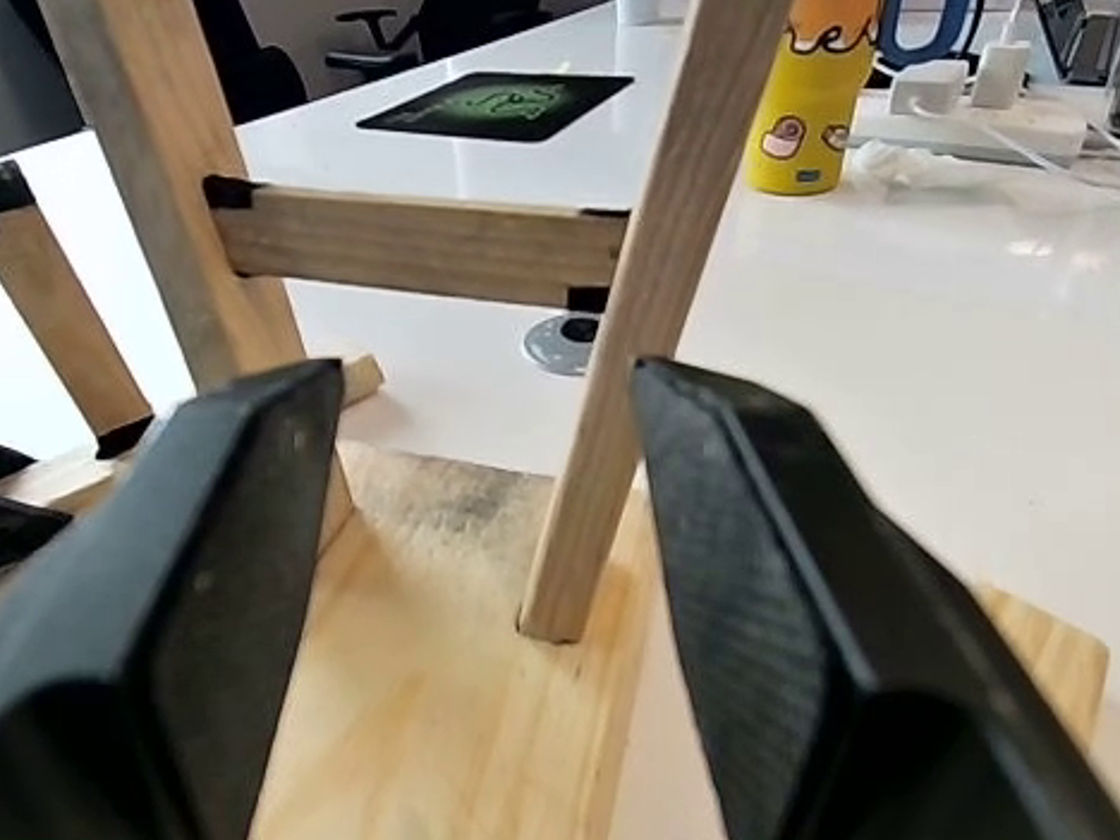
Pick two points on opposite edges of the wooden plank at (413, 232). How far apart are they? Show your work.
Physical span ≈ 2.5 cm
Endpoints: (409, 290), (416, 199)
Span in pixels = √((416 - 409)² + (290 - 199)²) = 91 px
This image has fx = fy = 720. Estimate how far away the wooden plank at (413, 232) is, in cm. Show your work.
Distance from the camera = focal length × physical span / span in pixels = 720 × 2.5 / 91 = 19.8 cm
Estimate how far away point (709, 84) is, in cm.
14.0
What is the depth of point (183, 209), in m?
0.194
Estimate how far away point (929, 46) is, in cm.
47.8
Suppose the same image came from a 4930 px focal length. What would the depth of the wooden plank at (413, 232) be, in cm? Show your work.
Distance from the camera = focal length × physical span / span in pixels = 4930 × 2.5 / 91 = 135.4 cm
